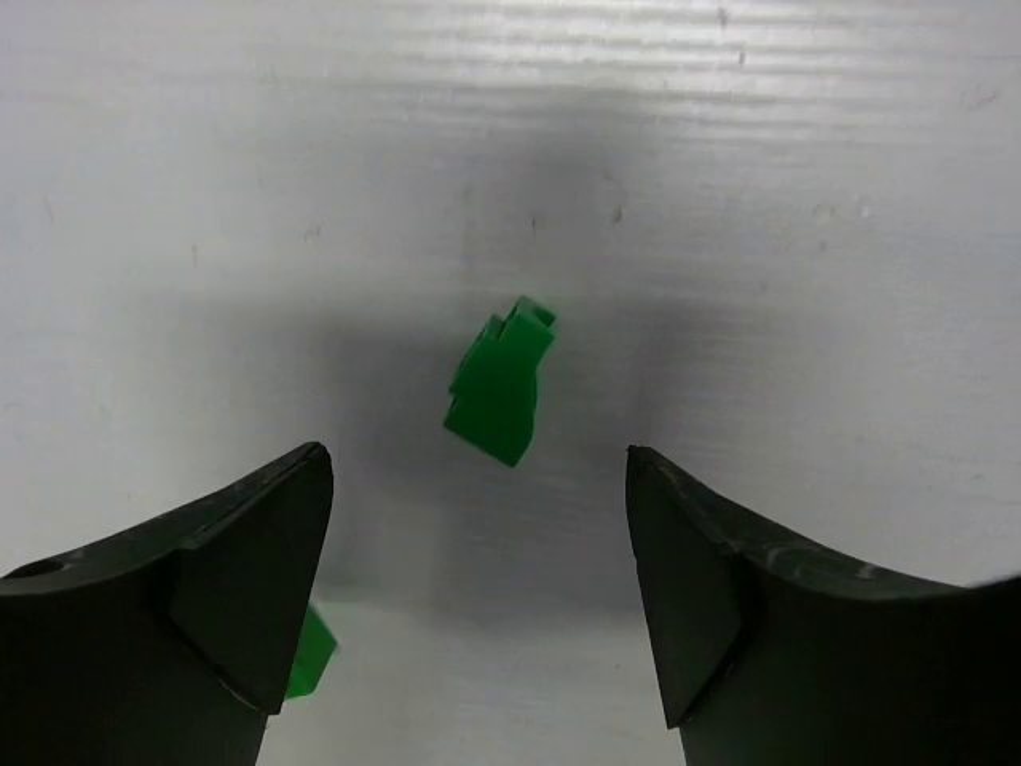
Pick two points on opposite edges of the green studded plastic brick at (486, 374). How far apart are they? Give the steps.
Actual size ≈ 1.7 cm
Endpoints: (459, 368), (537, 385)
Apparent size = √((537 - 459)² + (385 - 368)²) = 80 px
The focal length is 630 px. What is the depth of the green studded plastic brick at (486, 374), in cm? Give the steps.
Depth = focal length · actual size / apparent size = 630 · 1.7 / 80 = 13.4 cm
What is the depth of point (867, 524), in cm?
15.3
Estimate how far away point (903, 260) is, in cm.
12.9
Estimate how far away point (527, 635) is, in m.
0.179
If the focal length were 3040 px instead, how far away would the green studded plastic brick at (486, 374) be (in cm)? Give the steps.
Depth = focal length · actual size / apparent size = 3040 · 1.7 / 80 = 64.6 cm
